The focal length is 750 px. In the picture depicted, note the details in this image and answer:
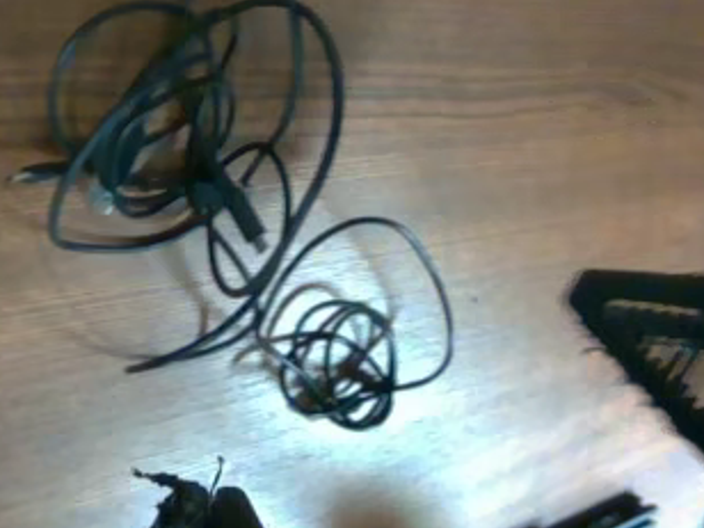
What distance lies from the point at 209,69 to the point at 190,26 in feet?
0.068

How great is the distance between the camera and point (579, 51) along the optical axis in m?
0.475

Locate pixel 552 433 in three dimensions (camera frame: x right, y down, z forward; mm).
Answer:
(140, 121, 562)

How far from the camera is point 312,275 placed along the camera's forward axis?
1.293ft

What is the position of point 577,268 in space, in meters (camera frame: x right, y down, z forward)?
(0.147, 0.003, 0.529)

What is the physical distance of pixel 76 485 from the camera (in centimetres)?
34.0

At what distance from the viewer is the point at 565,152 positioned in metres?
0.491

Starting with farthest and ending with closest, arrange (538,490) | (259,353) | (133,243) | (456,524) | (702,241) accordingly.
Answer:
(702,241)
(538,490)
(456,524)
(259,353)
(133,243)

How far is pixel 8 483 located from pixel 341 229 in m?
0.207

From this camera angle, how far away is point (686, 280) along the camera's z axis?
10.31 inches

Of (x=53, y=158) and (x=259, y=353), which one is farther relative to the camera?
(x=259, y=353)

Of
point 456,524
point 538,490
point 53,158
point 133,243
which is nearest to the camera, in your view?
point 53,158

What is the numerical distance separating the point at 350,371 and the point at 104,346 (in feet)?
0.495

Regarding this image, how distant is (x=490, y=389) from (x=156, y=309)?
25.2cm

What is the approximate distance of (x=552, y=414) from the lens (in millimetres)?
556

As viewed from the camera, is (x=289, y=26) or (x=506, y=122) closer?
(x=289, y=26)

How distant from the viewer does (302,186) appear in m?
0.375

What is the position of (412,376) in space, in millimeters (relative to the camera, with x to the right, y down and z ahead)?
(35, 67, 460)

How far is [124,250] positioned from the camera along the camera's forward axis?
0.324 metres

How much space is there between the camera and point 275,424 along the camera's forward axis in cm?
40.5

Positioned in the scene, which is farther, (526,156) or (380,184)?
(526,156)

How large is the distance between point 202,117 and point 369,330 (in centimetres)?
16.2

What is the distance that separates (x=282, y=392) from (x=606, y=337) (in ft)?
0.603
